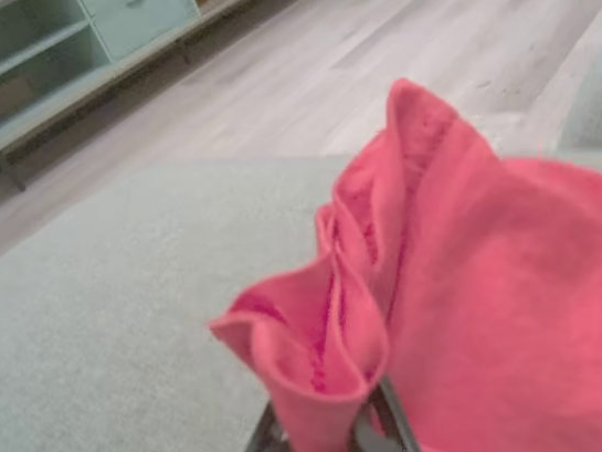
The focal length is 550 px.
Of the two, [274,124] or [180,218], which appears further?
[274,124]

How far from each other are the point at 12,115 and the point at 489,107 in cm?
164.8

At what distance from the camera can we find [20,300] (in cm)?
36.6

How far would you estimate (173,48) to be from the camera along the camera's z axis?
8.705ft

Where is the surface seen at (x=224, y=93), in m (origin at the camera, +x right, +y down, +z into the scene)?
(-0.253, -0.435, 1.955)

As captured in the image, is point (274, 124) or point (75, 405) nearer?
point (75, 405)

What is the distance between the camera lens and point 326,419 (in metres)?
0.073

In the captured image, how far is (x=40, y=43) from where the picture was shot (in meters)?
2.032

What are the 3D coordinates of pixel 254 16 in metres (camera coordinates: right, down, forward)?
(-0.213, -0.969, 2.785)

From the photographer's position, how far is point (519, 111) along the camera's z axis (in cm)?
114.3

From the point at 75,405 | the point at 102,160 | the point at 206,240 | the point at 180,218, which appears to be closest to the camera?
the point at 75,405

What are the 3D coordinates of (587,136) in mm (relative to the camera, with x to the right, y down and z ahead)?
(229, -71, 443)

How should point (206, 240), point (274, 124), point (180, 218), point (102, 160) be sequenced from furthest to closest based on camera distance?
point (102, 160) > point (274, 124) > point (180, 218) > point (206, 240)

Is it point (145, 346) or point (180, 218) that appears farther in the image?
point (180, 218)

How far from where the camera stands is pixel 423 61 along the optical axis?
1559mm

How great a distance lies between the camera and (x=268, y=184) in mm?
386

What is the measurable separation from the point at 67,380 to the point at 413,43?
162.8cm

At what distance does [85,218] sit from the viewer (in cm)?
46.4

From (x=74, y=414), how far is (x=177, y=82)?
2.179 meters

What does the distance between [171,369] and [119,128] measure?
1953mm

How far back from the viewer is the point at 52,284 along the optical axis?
1.200 feet

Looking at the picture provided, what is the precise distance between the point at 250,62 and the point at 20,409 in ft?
6.574

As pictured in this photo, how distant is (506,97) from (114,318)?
1.115m
